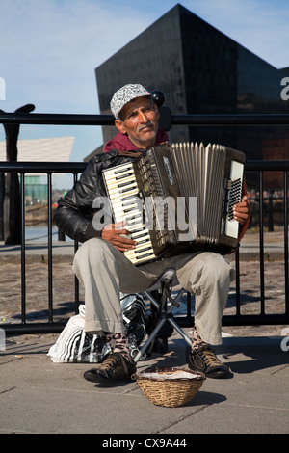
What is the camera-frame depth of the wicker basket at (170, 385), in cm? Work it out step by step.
Edge pixels: (135, 376), (205, 378)
True span across the line of sight: about 31.5 cm
Apparent span = sqrt((205 - 135)^2 + (378 - 376)^2) = 70 px
Focal length: about 660 px
Distance = focal length * true span / apparent span = 660 * 31.5 / 70 = 297.0 cm
